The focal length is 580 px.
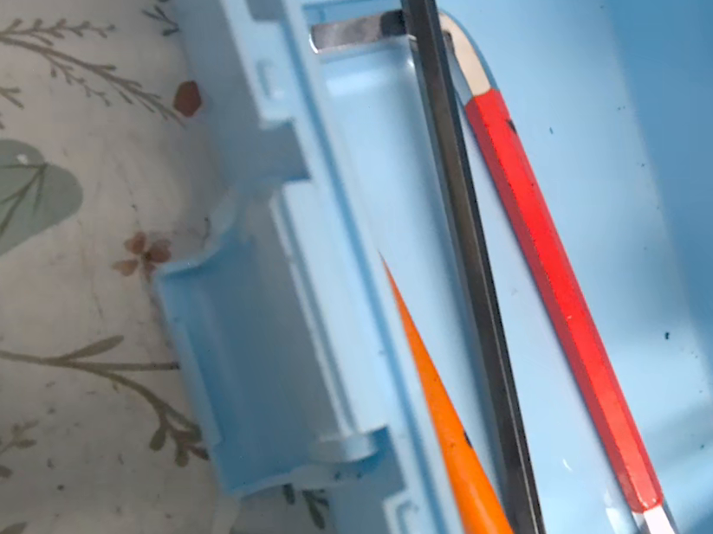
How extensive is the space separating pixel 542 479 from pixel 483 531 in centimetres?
2.7

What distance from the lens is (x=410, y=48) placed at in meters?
0.171

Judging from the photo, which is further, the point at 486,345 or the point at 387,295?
the point at 486,345

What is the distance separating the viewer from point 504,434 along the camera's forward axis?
150 millimetres

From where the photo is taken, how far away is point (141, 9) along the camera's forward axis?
0.161m

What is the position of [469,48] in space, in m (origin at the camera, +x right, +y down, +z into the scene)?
(0.035, -0.059, 0.178)

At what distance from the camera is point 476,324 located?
15.4 cm

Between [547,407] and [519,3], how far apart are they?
0.118 meters

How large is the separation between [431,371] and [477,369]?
1.6 cm

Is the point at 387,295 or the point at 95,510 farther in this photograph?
the point at 95,510

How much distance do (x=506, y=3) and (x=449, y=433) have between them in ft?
0.411

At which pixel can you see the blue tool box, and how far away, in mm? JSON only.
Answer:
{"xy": [654, 252], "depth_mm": 187}

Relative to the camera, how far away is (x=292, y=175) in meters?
0.085

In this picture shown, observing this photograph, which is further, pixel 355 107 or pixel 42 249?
pixel 355 107

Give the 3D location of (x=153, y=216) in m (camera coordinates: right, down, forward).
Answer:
(-0.043, -0.009, 0.150)

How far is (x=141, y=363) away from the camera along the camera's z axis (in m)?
0.141

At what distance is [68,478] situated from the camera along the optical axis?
0.433ft

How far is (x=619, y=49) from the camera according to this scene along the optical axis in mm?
195
